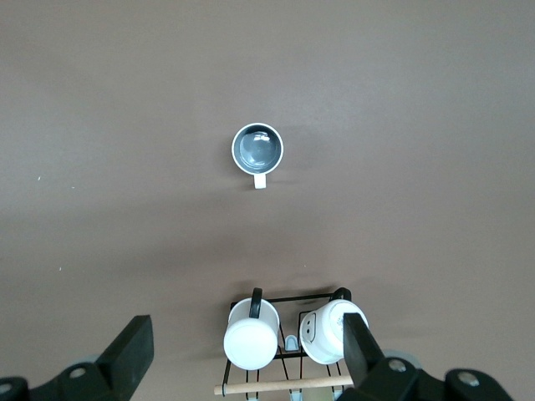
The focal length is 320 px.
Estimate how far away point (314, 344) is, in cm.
55.2
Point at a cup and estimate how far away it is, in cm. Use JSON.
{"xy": [257, 144], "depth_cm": 58.9}
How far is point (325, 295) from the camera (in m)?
0.652
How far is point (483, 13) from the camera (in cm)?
56.2
